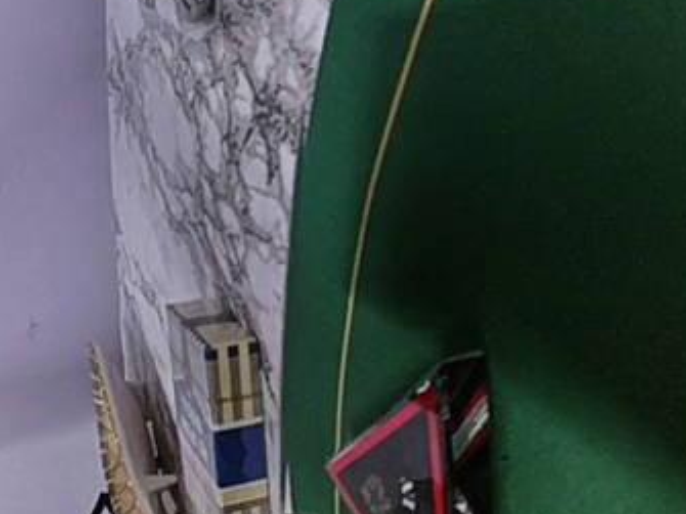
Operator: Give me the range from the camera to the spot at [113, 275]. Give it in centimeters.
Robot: 62.9 centimeters
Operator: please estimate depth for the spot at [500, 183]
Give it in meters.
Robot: 0.115 meters
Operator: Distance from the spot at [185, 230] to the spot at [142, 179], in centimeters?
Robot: 10.8 centimeters
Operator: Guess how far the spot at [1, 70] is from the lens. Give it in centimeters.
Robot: 51.0 centimeters
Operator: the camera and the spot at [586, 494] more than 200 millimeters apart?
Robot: no
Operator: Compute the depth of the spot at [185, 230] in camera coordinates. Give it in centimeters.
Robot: 32.7 centimeters
